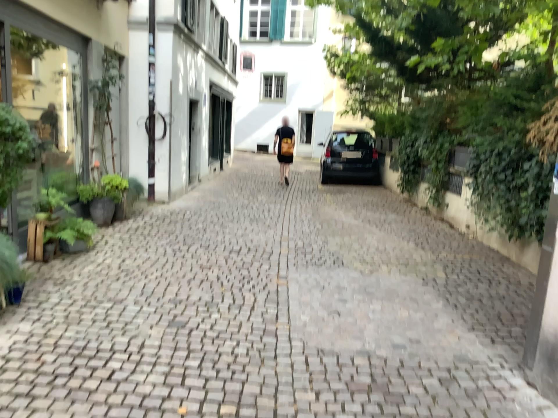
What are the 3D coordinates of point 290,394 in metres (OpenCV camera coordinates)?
(0.08, 1.01, 2.52)

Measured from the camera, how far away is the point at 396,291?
14.0ft

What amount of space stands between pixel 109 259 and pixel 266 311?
6.25 ft

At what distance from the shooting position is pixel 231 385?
2.57 meters

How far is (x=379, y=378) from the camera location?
8.96 ft

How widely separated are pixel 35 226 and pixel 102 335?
1849 millimetres

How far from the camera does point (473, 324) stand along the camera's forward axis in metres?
3.58

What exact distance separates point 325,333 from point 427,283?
67.3 inches

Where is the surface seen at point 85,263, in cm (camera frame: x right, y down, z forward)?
(-182, 52, 445)

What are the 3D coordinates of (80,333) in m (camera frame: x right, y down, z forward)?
(-1.27, 0.81, 3.02)

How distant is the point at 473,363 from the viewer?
2.94 meters

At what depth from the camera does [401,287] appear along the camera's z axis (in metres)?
4.39

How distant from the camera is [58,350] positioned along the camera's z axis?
9.12 feet

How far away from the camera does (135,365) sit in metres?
2.68

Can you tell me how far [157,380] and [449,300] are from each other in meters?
2.69

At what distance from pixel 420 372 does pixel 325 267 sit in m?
2.14

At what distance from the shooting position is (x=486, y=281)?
4.76m
